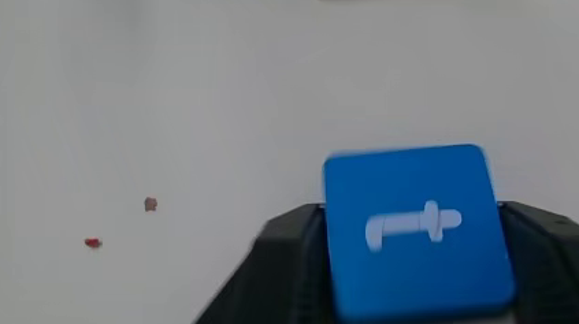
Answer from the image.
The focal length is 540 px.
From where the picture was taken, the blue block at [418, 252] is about 91 mm away.
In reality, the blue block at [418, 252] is 29 mm wide.
